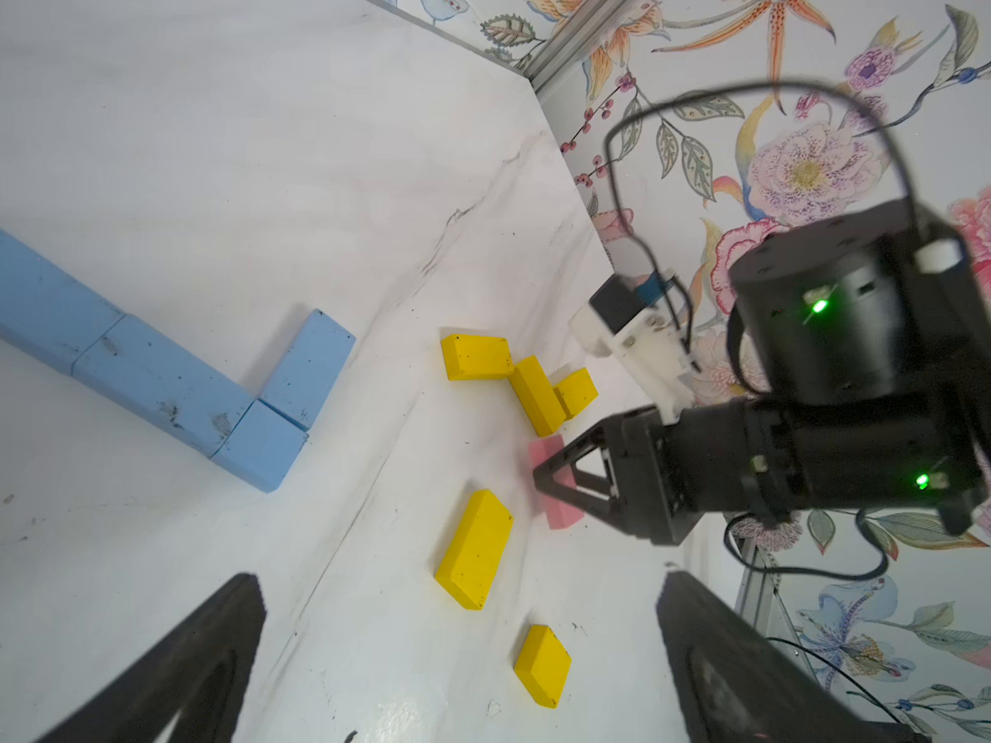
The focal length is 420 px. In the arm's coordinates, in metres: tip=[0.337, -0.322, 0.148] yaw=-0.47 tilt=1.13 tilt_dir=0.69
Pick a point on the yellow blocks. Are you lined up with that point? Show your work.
Yellow blocks: at (473, 547)
Going straight down, the gripper lands at: (267, 604)
Error right in the image ≈ 0.110 m
Error up in the image ≈ 0.028 m
Image right, in the arm's axes = (cos(yaw), sin(yaw)) = (cos(-0.47), sin(-0.47)) = (0.892, -0.453)
Image up, in the arm's axes = (-sin(yaw), cos(yaw)) = (0.453, 0.892)
Move = error right * image right + error up * image up = 0.110 * (0.892, -0.453) + 0.028 * (0.453, 0.892) = (0.111, -0.025) m
New position = tip + move = (0.337, -0.322) + (0.111, -0.025) = (0.448, -0.347) m
Distance to move = sqrt(0.111^2 + (-0.025)^2) = 0.114 m
Lined up (within 0.02 m)? 0.114 >= 0.02, so no
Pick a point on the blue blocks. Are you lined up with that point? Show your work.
Blue blocks: at (81, 342)
Going straight down, the gripper lands at: (267, 604)
Error right in the image ≈ -0.094 m
Error up in the image ≈ 0.083 m
Image right, in the arm's axes = (cos(yaw), sin(yaw)) = (cos(-0.47), sin(-0.47)) = (0.892, -0.453)
Image up, in the arm's axes = (-sin(yaw), cos(yaw)) = (0.453, 0.892)
Move = error right * image right + error up * image up = -0.094 * (0.892, -0.453) + 0.083 * (0.453, 0.892) = (-0.046, 0.117) m
New position = tip + move = (0.337, -0.322) + (-0.046, 0.117) = (0.291, -0.205) m
Distance to move = sqrt((-0.046)^2 + 0.117^2) = 0.126 m
Lined up (within 0.02 m)? 0.126 >= 0.02, so no
